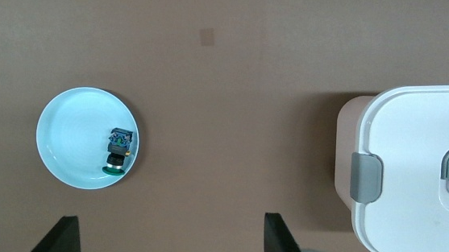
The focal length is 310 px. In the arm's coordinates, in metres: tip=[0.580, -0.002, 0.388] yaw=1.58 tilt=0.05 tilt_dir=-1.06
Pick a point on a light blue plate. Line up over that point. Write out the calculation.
Light blue plate: pixel (76, 121)
Where the gripper would land: (197, 111)
Error right in the image ≈ -0.219 m
Error up in the image ≈ -0.015 m
Image right, in the arm's axes = (cos(yaw), sin(yaw)) = (cos(1.58), sin(1.58)) = (-0.009, 1.000)
Image up, in the arm's axes = (-sin(yaw), cos(yaw)) = (-1.000, -0.009)
Move = error right × image right + error up × image up = -0.219 × (-0.009, 1.000) + (-0.015) × (-1.000, -0.009) = (0.017, -0.219) m
Goal = tip + move = (0.580, -0.002) + (0.017, -0.219) = (0.597, -0.221) m
Distance to move = √(0.017² + (-0.219)²) = 0.220 m
Lined up already (within 0.02 m)? 0.220 ≥ 0.02, so no
